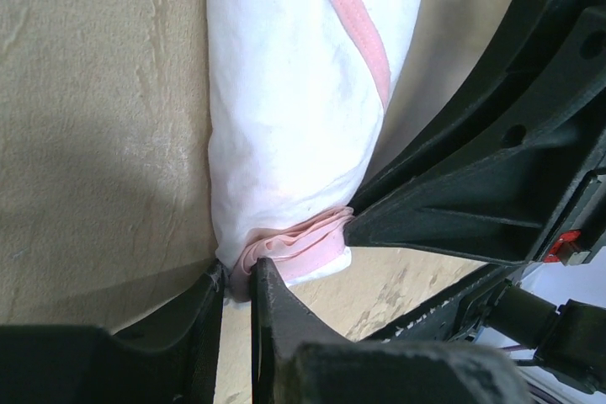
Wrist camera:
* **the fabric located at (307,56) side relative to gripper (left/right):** right
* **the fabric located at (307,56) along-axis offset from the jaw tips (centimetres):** 3
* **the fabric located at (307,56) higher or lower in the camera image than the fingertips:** higher
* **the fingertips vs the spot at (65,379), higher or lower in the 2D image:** higher
